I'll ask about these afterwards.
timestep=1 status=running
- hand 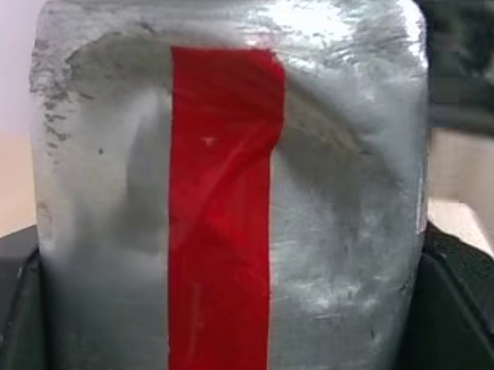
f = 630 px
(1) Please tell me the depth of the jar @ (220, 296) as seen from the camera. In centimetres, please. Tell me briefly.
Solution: Approximately 7 cm.
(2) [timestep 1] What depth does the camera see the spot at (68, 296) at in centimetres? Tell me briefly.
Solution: 7 cm.
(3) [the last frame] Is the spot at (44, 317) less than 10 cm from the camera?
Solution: yes
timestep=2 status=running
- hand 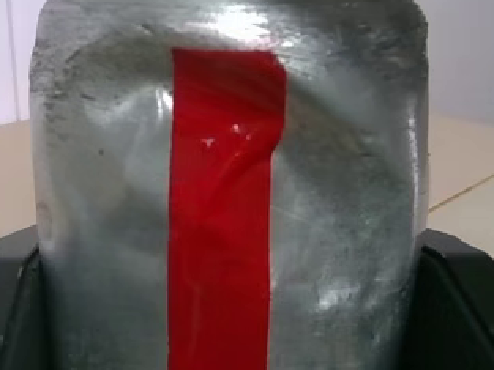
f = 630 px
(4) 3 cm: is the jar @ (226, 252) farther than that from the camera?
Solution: yes
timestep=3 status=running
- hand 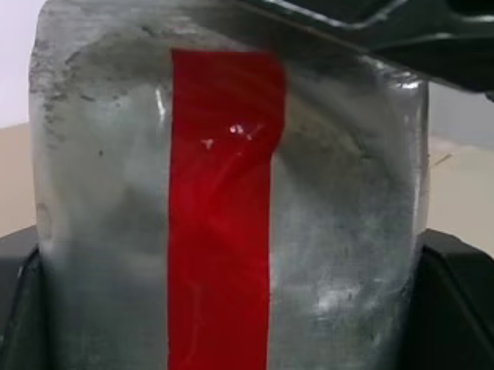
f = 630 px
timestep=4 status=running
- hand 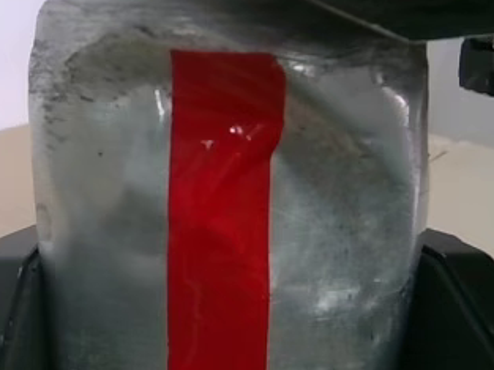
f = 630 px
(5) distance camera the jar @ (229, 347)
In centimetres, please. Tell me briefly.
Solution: The depth is 7 cm.
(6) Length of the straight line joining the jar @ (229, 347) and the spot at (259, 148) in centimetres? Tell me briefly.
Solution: Close to 2 cm.
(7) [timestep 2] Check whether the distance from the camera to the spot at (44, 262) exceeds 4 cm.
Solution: yes
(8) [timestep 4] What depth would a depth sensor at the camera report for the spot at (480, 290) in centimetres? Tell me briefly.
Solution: Estimated at 8 cm.
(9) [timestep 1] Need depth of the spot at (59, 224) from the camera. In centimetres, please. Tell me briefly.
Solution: 7 cm.
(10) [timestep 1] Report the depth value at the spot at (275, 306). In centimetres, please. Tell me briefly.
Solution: 7 cm, roughly.
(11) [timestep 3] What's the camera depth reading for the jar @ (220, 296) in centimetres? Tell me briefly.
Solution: Depth: 7 cm.
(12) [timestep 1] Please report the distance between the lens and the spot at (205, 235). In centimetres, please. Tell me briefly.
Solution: 7 cm, roughly.
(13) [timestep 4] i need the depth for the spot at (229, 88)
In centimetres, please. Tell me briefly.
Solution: Depth: 6 cm.
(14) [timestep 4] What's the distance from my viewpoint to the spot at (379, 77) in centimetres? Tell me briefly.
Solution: I'd estimate 7 cm.
